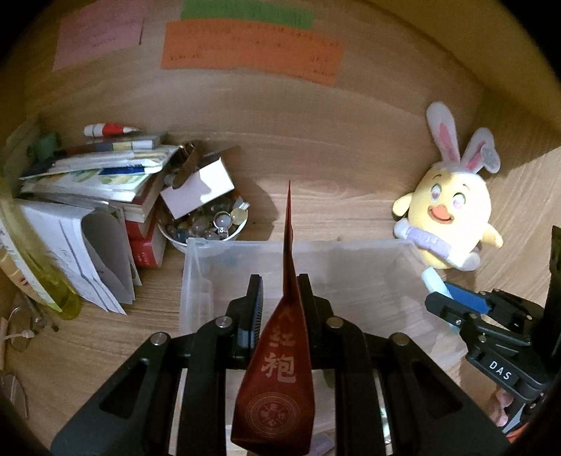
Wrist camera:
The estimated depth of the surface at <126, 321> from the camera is 17.2 centimetres.
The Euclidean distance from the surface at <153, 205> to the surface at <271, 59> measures 20.8 centimetres.
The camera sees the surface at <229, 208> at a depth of 24.6 centimetres.
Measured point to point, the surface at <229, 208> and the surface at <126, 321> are 17.9 centimetres apart.
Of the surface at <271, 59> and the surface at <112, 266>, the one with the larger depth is the surface at <271, 59>.
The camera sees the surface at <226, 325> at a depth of 7.7 centimetres.
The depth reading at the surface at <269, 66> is 19.4 centimetres.
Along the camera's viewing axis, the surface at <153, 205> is 20.2 centimetres out.
